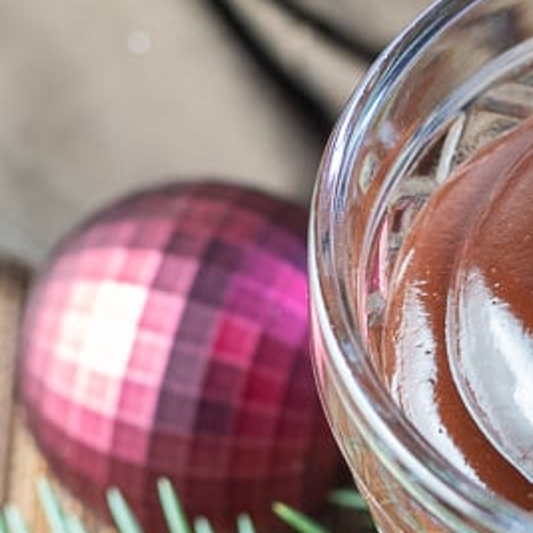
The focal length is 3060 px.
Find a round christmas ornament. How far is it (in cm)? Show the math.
Pixel: (178, 354)
Edges: (146, 190), (214, 522)
Apparent size = sqrt((214 - 146)**2 + (522 - 190)**2) = 339 px
Real size ~ 4.1 cm
Distance = focal length * real size / apparent size = 3060 * 4.1 / 339 = 37.0 cm
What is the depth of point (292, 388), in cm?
36.8
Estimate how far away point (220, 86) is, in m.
0.412
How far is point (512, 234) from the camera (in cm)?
28.6
